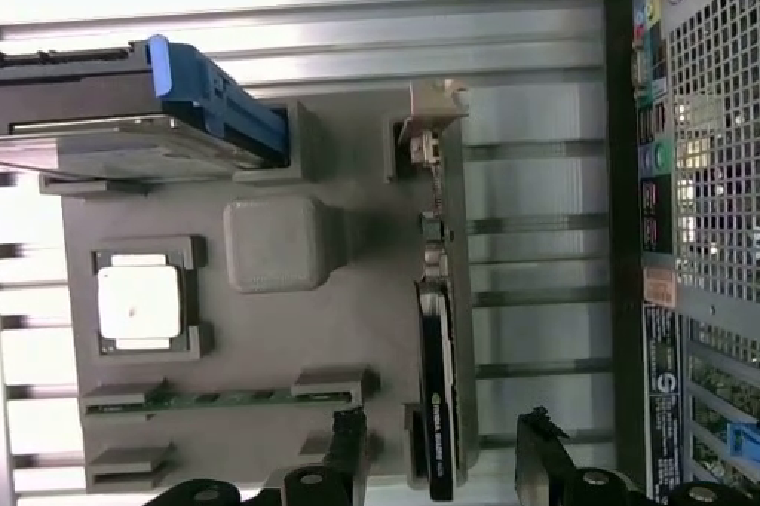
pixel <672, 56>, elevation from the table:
0.06 meters
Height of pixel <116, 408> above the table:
0.03 meters
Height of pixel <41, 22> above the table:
0.00 meters
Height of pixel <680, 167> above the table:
0.06 meters
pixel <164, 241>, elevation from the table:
0.02 meters
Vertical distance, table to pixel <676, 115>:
0.06 meters
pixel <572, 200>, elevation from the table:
0.00 meters
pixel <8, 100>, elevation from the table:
0.16 meters
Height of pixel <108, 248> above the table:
0.02 meters
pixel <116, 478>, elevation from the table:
0.03 meters
